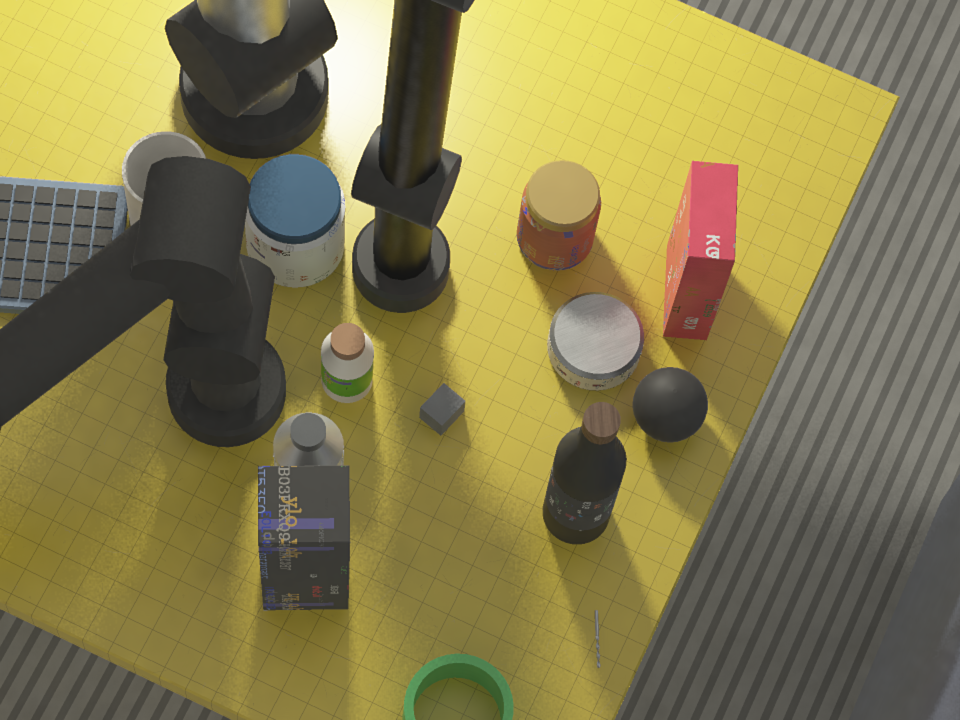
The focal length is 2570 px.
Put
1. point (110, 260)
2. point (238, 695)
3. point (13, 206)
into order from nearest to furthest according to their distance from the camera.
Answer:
1. point (110, 260)
2. point (238, 695)
3. point (13, 206)

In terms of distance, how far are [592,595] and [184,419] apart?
388 mm

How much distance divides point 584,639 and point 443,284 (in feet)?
1.141

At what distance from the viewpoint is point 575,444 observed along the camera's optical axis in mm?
2107

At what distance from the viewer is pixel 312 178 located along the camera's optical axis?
2.263 metres

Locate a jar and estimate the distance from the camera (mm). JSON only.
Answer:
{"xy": [296, 220], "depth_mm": 2247}

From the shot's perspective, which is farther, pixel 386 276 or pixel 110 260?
pixel 386 276

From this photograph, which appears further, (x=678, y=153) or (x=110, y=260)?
(x=678, y=153)

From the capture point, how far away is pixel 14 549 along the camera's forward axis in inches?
87.77

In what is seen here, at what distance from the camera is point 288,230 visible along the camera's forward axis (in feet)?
7.359

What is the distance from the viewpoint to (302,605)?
221.0cm

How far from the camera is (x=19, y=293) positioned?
2304 mm

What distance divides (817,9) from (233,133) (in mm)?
1365

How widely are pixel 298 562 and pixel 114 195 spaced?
440 mm

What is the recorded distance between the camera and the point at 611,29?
2.456m

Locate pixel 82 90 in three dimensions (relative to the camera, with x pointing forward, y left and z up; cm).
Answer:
(240.0, 37.1, 25.1)

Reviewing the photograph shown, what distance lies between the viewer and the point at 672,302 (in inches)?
89.51

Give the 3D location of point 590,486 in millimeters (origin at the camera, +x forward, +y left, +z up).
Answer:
(2125, -91, -104)

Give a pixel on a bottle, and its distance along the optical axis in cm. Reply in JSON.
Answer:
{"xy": [585, 477], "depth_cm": 211.8}
